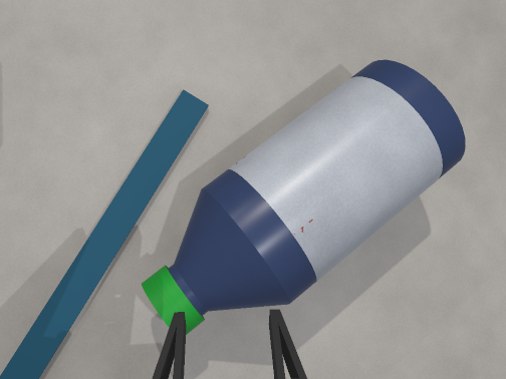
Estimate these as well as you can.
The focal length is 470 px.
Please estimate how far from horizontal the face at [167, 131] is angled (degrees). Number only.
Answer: 0
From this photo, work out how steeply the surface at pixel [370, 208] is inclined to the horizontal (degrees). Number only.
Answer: 31
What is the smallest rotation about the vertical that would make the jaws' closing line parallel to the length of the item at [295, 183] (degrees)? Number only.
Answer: 35
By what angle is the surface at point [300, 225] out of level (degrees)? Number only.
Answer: 4
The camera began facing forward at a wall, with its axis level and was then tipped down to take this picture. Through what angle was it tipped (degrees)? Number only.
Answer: 78
